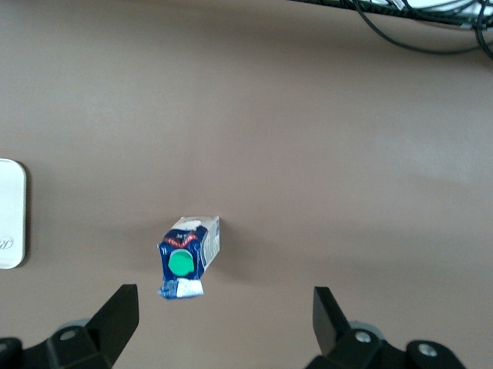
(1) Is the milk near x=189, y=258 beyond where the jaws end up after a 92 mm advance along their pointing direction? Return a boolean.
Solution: True
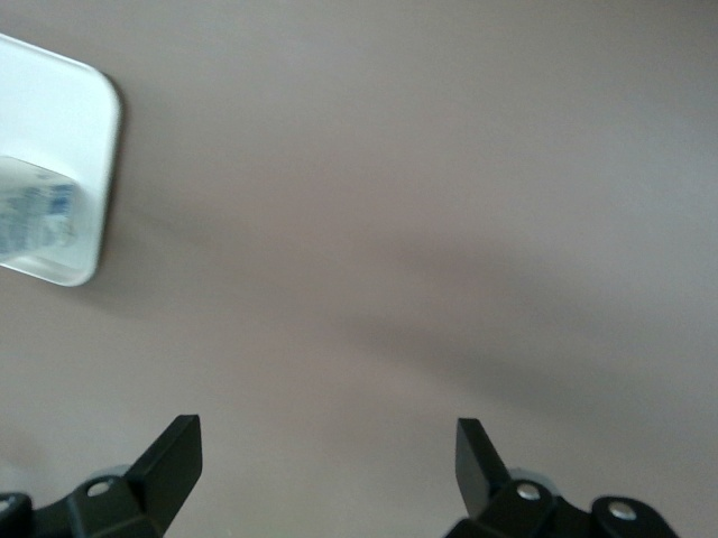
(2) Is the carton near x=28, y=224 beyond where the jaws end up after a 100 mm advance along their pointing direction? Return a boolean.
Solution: True
